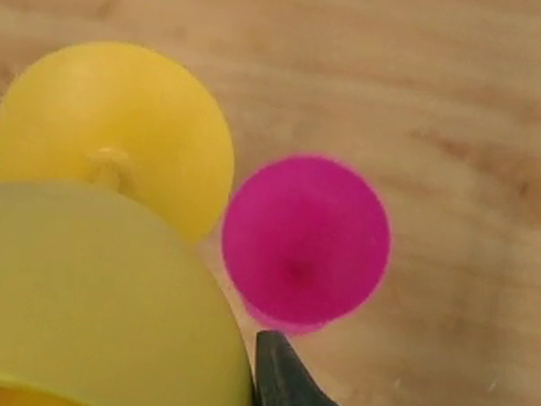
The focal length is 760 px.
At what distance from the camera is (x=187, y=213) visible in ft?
0.764

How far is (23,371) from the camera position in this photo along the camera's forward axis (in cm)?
7.6

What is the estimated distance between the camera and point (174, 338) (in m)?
0.096

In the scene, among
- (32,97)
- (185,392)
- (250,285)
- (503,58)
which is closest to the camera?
(185,392)

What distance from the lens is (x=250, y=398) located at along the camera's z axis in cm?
10.7

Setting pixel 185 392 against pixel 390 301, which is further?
pixel 390 301

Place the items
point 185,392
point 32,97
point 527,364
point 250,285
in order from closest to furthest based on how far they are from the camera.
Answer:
point 185,392
point 32,97
point 250,285
point 527,364

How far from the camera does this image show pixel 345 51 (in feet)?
1.856

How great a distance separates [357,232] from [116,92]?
18.3cm

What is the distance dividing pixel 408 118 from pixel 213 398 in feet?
1.581

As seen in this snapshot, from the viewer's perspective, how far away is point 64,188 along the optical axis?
0.407 feet

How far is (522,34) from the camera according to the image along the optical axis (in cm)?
57.1

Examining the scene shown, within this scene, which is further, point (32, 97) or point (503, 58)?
point (503, 58)

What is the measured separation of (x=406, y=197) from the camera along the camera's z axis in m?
0.541

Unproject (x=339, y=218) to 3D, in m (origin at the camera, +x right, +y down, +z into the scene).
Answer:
(0.034, 0.008, 0.383)

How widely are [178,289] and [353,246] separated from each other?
0.274 meters

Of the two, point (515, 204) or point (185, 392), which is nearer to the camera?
point (185, 392)

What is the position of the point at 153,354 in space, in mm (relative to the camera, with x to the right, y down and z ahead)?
(-14, 18, 90)

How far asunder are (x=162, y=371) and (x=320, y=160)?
0.959ft

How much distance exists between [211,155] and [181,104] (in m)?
0.018

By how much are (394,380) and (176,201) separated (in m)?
0.325

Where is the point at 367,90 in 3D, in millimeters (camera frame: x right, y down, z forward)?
(70, -81, 559)

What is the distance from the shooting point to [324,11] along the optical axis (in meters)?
0.573
